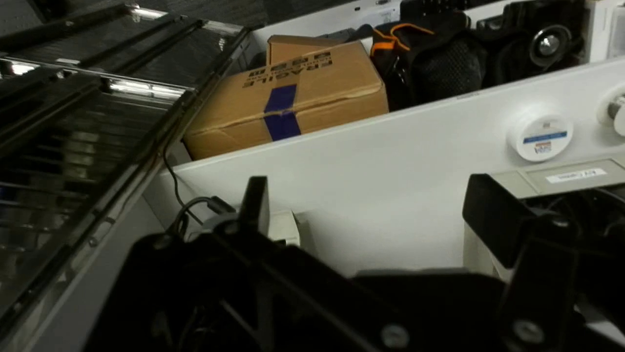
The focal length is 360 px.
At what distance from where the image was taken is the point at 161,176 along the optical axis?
486mm

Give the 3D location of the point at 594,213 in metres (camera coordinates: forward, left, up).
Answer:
(0.410, -0.322, -0.041)

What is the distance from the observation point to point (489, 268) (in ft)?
1.489

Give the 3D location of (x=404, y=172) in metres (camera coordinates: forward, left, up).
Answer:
(0.482, -0.122, 0.006)

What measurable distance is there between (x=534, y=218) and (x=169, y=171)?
45.4 centimetres

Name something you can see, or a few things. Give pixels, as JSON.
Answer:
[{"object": "carton", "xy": [322, 93]}]

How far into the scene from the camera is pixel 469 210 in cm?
15.8

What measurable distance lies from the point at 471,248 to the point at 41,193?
0.525m

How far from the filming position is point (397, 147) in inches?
18.21

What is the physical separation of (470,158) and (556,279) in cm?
41.4

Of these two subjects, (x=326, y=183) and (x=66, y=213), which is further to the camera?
(x=326, y=183)

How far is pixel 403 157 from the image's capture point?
470 mm

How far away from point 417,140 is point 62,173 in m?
0.412

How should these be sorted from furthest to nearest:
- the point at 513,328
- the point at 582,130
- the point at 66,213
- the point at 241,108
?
the point at 241,108, the point at 582,130, the point at 66,213, the point at 513,328

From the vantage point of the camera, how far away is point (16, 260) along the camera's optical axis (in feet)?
0.932

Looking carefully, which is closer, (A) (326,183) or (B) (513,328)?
(B) (513,328)

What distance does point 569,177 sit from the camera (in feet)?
1.378

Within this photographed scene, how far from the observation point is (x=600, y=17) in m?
0.441
